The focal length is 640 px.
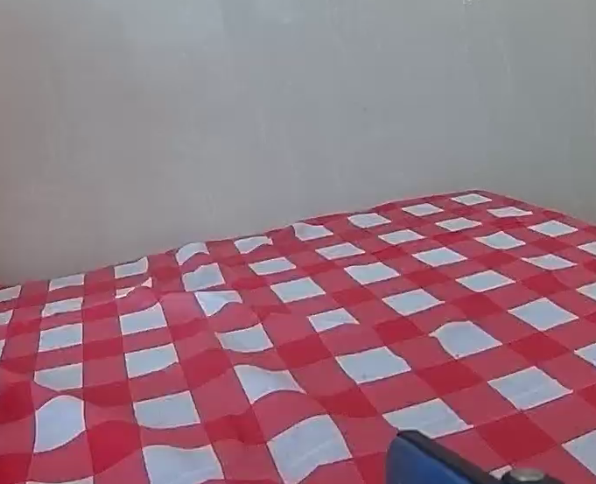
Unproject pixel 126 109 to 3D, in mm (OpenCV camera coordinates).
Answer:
(-149, -118, 555)

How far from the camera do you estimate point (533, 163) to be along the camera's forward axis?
2.289 feet

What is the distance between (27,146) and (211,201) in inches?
6.87

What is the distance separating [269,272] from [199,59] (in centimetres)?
21.2

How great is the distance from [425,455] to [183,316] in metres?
0.32

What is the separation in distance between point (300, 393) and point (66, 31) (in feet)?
1.29

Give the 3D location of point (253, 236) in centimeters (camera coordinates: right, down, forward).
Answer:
(-4.0, -0.5, 58.8)

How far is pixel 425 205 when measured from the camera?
2.061 feet

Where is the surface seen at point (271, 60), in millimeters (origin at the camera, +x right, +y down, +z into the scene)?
(-21, -167, 586)

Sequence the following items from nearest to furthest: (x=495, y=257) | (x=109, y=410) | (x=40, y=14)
1. (x=109, y=410)
2. (x=495, y=257)
3. (x=40, y=14)

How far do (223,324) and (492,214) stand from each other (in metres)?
0.29

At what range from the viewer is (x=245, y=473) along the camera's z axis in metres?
0.24

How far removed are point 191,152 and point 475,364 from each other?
13.83 inches

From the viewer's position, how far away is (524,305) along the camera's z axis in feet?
1.24

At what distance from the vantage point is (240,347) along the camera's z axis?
370mm

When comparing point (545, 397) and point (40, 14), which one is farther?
point (40, 14)

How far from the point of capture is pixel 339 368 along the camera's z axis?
33.5 cm

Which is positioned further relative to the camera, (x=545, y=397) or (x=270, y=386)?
(x=270, y=386)

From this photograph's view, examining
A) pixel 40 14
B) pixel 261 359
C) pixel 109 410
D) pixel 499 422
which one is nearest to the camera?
pixel 499 422

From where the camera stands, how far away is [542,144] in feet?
2.29

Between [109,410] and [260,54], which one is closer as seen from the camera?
[109,410]

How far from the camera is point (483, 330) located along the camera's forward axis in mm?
354

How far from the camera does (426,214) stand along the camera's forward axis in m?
0.59
